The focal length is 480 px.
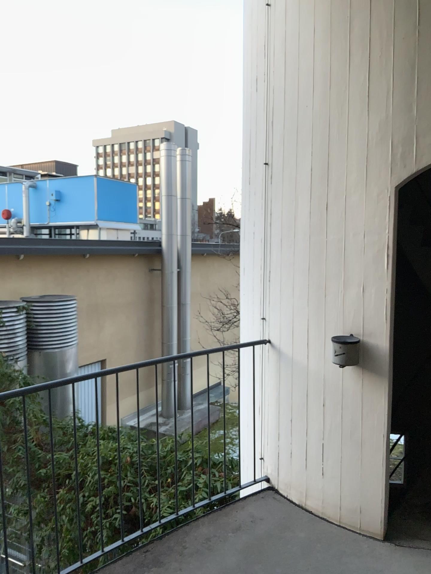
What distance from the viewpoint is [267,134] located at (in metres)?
3.28

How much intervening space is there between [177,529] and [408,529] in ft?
4.53

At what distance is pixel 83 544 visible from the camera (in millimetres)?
2465

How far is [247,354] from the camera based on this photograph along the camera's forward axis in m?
3.53

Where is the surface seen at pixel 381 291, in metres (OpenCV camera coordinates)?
(0.93, 0.06, 2.66)

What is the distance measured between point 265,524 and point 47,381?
157 centimetres

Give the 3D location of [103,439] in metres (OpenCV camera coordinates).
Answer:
(-0.59, 0.84, 2.55)

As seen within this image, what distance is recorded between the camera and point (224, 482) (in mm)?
3090

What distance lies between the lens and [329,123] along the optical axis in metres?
2.79

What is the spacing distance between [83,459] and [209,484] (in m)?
0.94

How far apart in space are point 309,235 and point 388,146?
0.67 meters

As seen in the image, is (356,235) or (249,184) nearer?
(356,235)

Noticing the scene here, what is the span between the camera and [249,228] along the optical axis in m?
3.60

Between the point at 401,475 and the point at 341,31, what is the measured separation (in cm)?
304

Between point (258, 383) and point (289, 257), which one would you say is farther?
point (258, 383)

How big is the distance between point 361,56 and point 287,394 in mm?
2070

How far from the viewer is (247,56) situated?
346cm

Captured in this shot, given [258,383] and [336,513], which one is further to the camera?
[258,383]

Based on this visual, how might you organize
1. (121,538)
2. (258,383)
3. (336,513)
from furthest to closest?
(258,383) → (336,513) → (121,538)

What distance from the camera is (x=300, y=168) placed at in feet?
9.74

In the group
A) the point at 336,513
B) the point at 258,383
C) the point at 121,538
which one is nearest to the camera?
the point at 121,538

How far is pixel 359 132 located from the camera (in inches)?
106

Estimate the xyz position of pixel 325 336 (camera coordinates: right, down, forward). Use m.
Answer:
(0.67, 0.33, 2.88)
